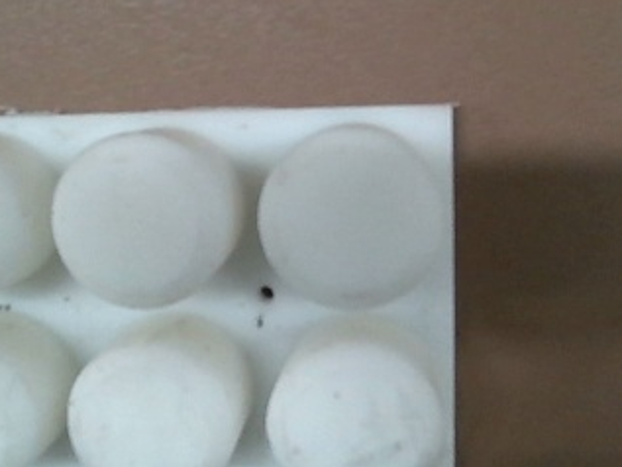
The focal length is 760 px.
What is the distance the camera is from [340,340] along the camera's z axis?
0.109 meters

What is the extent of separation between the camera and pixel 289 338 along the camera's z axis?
0.399ft

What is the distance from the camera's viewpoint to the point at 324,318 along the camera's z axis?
0.120 metres

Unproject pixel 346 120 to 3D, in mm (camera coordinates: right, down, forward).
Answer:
(6, -19, 124)

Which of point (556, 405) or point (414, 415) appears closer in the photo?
point (414, 415)

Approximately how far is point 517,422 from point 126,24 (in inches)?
3.83

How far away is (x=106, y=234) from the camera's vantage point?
10.7cm

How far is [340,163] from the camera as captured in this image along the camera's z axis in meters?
0.102

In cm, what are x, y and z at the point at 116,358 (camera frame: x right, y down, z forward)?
(-2.9, 1.8, 11.4)

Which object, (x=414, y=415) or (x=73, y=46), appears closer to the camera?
(x=414, y=415)

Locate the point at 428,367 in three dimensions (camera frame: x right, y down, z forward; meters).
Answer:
(0.017, 0.020, 0.113)

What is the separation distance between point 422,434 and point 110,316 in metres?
0.054

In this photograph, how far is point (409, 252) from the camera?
0.103 meters

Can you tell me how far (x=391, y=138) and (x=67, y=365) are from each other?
0.218ft

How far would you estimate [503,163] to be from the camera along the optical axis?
0.417 feet

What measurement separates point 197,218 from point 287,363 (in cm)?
2.5

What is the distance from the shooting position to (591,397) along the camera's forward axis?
132mm

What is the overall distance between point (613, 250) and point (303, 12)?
6.6cm

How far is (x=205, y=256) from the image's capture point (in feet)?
0.356

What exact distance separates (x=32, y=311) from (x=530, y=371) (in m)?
0.085

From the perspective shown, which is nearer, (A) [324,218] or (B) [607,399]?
(A) [324,218]
